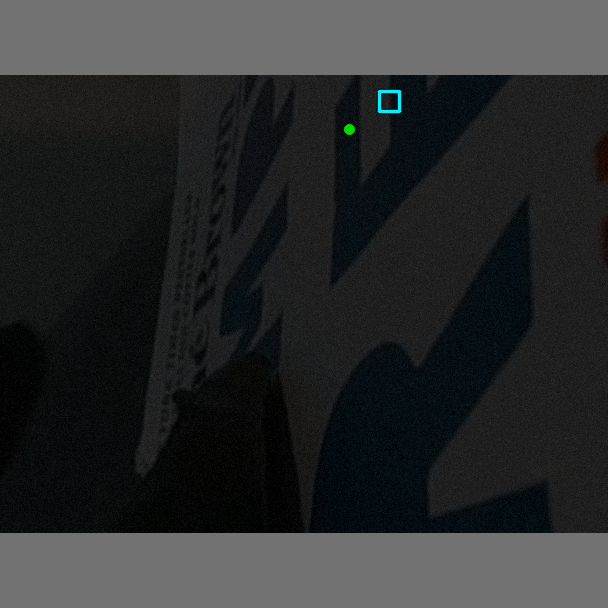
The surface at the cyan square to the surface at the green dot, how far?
0.010 m
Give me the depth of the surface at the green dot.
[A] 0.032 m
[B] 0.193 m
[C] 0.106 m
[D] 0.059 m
[C] 0.106 m
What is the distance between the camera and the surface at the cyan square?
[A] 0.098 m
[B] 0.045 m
[A] 0.098 m
